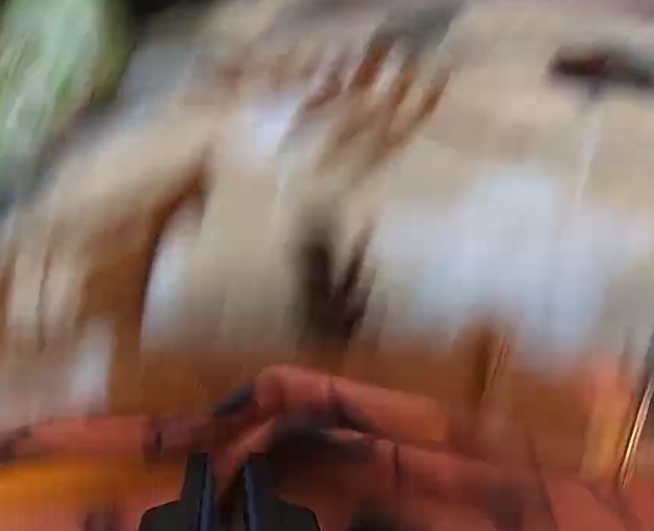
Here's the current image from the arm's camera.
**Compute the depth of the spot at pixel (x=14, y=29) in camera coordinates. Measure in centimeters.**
19.3 cm or so.

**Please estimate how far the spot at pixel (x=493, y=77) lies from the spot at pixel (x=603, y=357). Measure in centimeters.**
Straight line: 15.6 cm.

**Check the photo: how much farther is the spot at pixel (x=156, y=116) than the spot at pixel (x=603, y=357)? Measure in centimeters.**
Roughly 13.1 cm.

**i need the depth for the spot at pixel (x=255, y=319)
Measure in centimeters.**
Roughly 17.2 cm.

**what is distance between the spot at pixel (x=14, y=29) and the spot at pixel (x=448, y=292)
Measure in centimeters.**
Approximately 24.8 cm.

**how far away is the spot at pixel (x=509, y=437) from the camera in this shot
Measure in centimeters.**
Its depth is about 13.1 cm.

